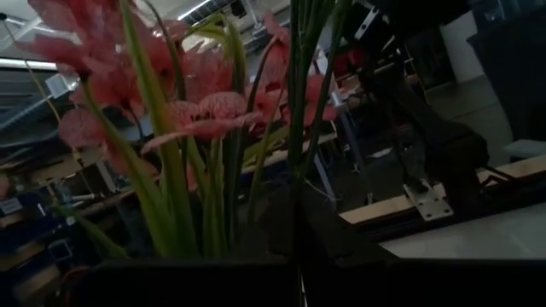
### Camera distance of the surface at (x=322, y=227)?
approximately 7.4 centimeters

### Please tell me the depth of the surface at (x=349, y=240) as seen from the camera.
approximately 6.5 centimeters

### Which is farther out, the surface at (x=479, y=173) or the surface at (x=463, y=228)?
the surface at (x=479, y=173)

